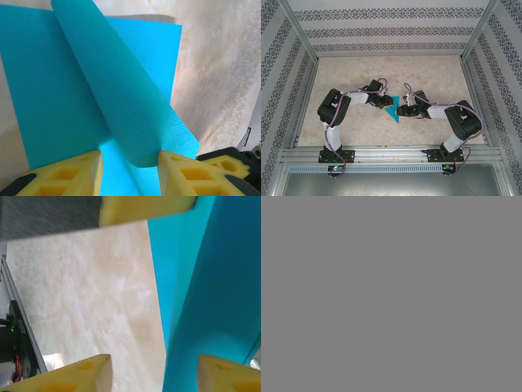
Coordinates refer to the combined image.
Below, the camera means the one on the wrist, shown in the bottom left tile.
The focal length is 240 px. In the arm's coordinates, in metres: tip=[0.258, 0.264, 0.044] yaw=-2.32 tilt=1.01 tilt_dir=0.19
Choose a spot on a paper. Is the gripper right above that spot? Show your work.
Paper: at (251, 217)
Where the gripper would land: (197, 356)
Gap right in the picture ~ 0.027 m
Gap up in the picture ~ 0.056 m
Picture right, in the arm's axes = (cos(yaw), sin(yaw)) = (cos(-2.32), sin(-2.32)) = (-0.681, -0.732)
Picture up, in the arm's axes = (-sin(yaw), cos(yaw)) = (0.732, -0.681)
Move = gap right * picture right + gap up * picture up = 0.027 * (-0.681, -0.732) + 0.056 * (0.732, -0.681) = (0.023, -0.058) m
Target = tip + move = (0.258, 0.264) + (0.023, -0.058) = (0.281, 0.206) m
Distance to move = sqrt(0.023**2 + (-0.058)**2) = 0.062 m
Lined up (within 0.02 m)? 0.062 >= 0.02, so no
